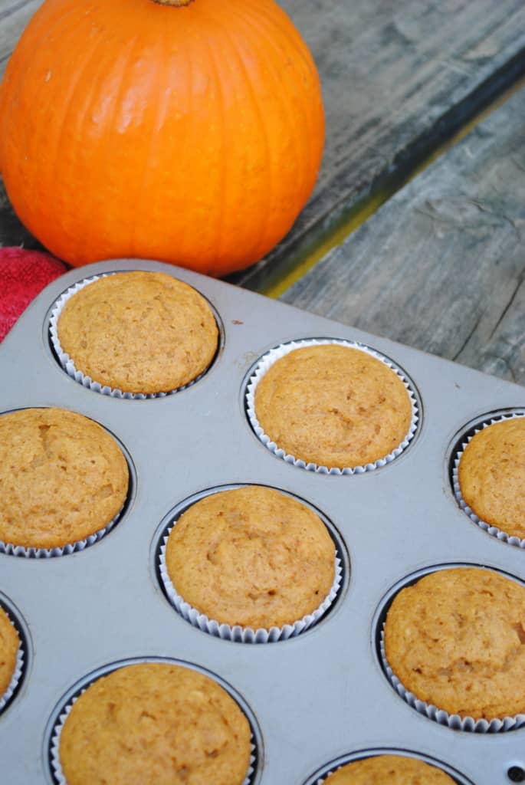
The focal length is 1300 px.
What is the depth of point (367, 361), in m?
0.583
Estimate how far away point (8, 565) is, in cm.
50.1
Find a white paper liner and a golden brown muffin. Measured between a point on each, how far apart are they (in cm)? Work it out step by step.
White paper liner: pixel (241, 630), depth ~ 49.6 cm
Golden brown muffin: pixel (251, 557), depth ~ 50.8 cm
Gap across the image ~ 2.6 cm
Depth gap = 50.8 - 49.6 = 1.2 cm
Straight-line distance = sqrt(gap across the image**2 + depth gap**2) = sqrt(2.6**2 + 1.2**2) = 2.9 cm
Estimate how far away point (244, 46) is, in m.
0.599
